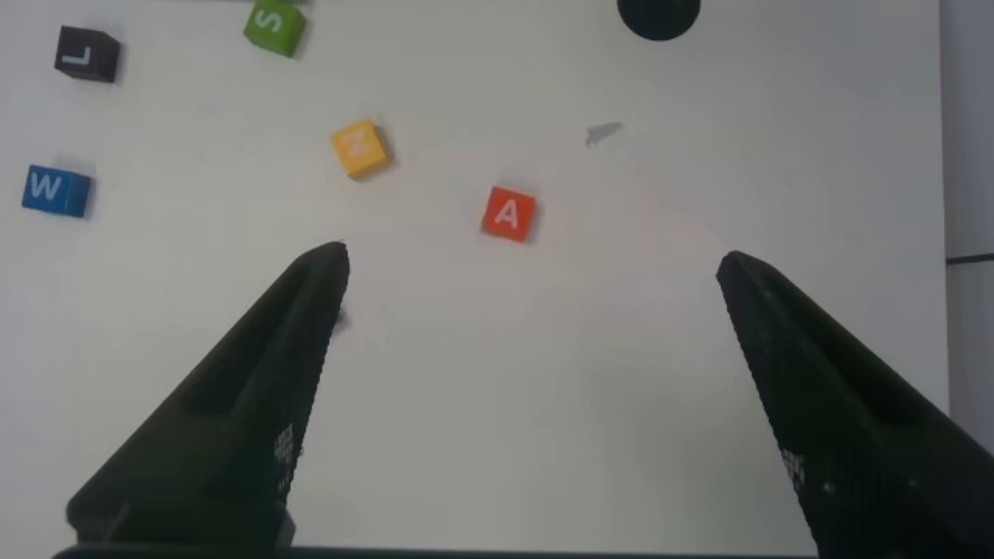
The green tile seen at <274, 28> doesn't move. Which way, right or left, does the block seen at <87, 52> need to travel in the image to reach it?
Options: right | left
right
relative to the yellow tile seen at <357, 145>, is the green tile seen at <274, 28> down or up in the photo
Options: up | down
up
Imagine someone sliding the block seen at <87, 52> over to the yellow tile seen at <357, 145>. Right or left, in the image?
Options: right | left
right
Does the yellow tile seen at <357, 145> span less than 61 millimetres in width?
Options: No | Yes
Yes
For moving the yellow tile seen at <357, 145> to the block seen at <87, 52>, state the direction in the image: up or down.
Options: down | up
up
